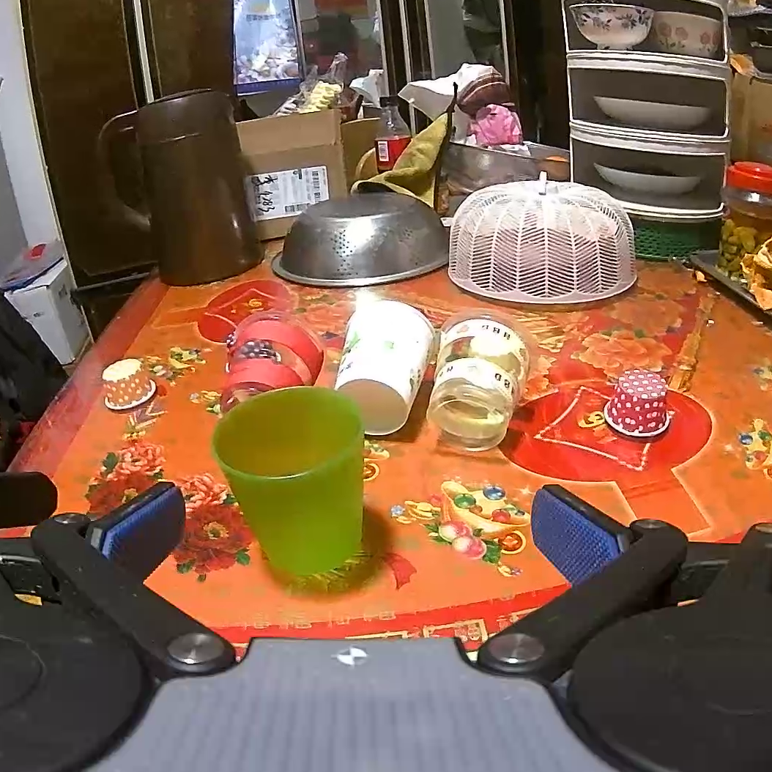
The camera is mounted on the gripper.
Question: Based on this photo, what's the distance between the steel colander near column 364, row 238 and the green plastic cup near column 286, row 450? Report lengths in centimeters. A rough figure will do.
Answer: 42 centimeters.

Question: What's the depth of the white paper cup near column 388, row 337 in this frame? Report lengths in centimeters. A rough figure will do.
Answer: 38 centimeters.

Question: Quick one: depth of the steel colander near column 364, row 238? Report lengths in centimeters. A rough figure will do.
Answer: 65 centimeters.

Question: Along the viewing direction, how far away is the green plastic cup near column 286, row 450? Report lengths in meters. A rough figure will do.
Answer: 0.29 meters.

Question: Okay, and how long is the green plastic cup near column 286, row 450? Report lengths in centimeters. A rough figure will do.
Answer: 10 centimeters.

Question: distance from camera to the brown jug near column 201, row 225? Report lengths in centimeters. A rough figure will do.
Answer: 69 centimeters.

